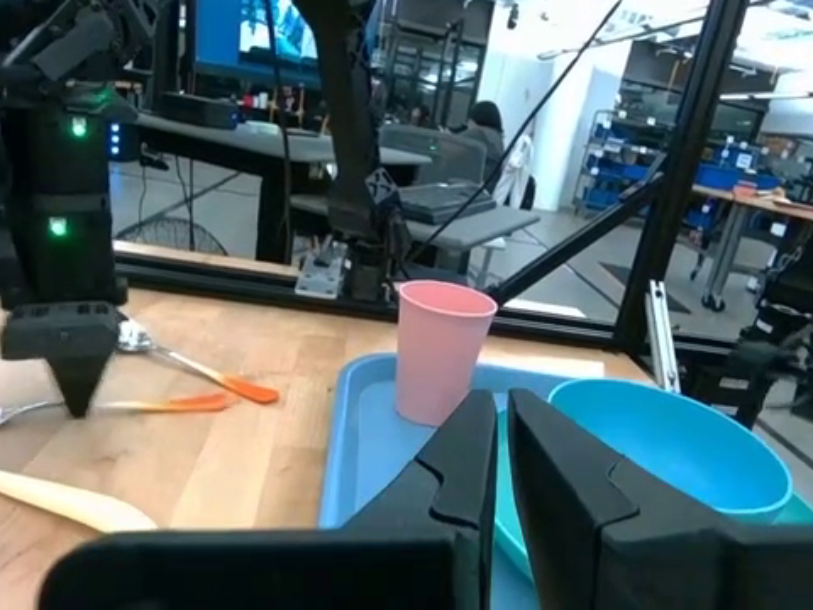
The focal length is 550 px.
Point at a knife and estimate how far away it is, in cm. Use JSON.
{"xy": [99, 510], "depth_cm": 30.3}
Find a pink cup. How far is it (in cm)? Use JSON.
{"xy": [437, 322], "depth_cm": 44.2}
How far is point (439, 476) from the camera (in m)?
0.07
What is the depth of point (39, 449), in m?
0.36
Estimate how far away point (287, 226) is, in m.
1.10
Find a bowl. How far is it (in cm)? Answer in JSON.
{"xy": [686, 443], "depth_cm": 41.0}
